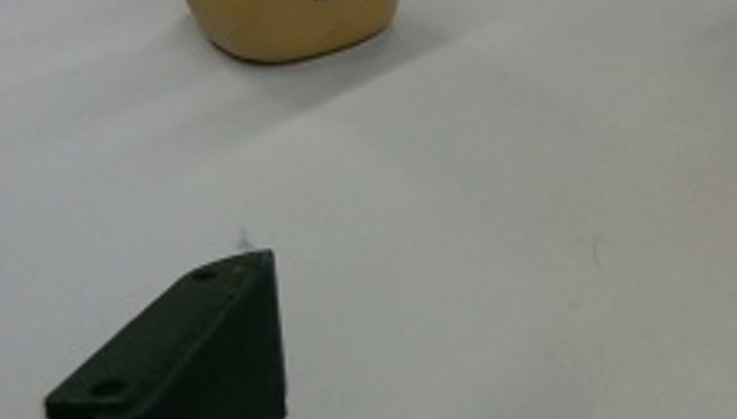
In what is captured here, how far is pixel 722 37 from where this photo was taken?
0.322m

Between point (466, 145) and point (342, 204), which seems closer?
point (342, 204)

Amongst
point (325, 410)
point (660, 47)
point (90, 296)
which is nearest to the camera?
point (325, 410)

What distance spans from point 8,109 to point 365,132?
119 mm

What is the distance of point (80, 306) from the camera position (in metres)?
0.205

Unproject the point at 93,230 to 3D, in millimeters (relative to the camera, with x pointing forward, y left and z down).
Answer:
(225, 79, 7)

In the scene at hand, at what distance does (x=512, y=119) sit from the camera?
27.0 centimetres

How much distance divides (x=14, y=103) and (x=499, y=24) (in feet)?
0.628

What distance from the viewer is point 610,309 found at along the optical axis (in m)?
0.203

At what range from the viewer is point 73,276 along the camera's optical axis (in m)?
0.212

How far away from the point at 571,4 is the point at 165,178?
0.681 feet

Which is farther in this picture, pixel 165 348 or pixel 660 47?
pixel 660 47

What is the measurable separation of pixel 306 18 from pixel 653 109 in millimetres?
141

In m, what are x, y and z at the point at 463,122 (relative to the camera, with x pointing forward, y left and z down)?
(0.266, -0.036, -0.032)

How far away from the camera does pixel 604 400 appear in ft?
0.593

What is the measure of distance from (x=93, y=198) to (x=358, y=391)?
107mm

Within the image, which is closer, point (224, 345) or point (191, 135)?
point (224, 345)

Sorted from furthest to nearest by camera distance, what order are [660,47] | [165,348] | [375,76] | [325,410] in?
1. [660,47]
2. [375,76]
3. [325,410]
4. [165,348]

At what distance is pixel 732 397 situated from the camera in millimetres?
181

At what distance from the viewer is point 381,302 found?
205mm

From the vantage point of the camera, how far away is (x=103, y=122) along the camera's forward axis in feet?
0.857

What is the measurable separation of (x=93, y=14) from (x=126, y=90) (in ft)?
0.183

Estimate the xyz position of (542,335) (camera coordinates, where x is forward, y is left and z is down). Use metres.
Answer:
(0.196, -0.049, 0.036)
